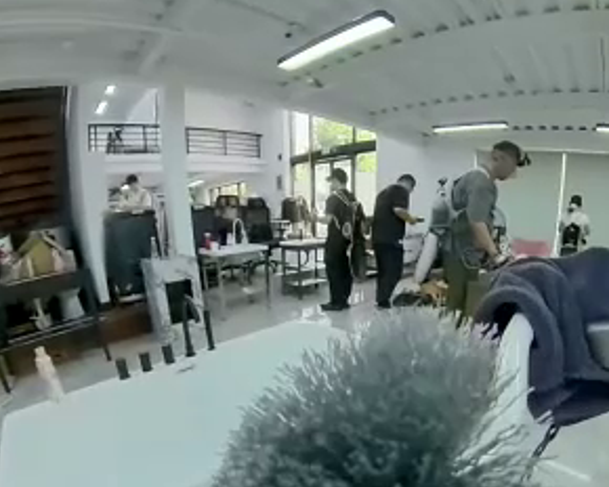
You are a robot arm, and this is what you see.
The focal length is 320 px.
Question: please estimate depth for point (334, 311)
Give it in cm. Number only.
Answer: 388.2

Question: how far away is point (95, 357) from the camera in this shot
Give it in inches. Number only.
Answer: 107.2

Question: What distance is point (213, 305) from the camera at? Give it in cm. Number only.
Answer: 400.6

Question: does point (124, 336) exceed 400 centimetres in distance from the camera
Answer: No.

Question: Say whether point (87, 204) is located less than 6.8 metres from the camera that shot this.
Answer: Yes.

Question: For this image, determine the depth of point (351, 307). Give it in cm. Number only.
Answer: 398.3

